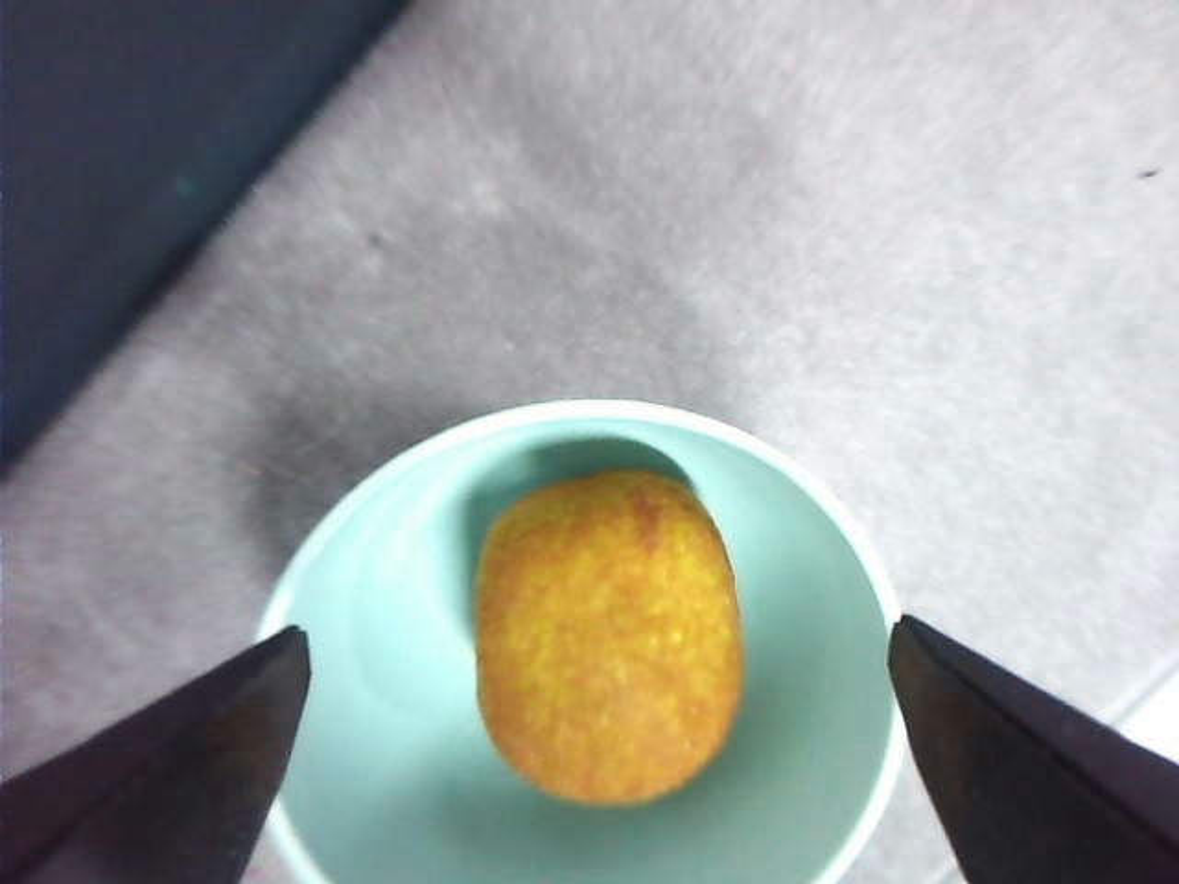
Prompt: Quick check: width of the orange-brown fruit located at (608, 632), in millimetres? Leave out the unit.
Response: 55

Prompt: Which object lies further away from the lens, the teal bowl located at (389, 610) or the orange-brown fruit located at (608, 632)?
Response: teal bowl

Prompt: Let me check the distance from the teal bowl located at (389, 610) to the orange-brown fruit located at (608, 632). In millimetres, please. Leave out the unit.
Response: 56

